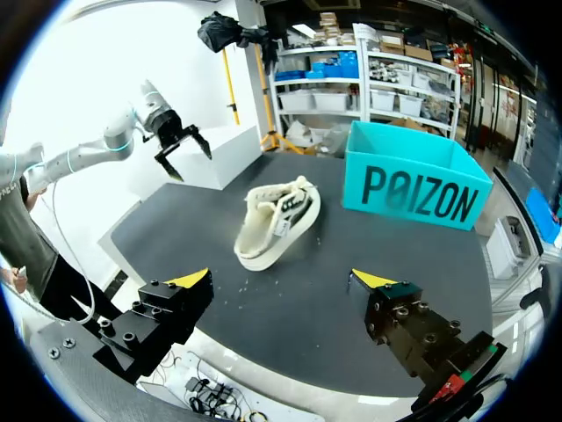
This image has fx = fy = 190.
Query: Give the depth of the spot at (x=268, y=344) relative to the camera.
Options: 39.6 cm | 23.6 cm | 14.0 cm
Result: 23.6 cm
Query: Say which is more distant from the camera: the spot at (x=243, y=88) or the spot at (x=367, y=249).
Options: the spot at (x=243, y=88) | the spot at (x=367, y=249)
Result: the spot at (x=243, y=88)
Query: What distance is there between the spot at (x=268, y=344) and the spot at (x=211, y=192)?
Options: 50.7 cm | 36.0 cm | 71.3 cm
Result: 50.7 cm
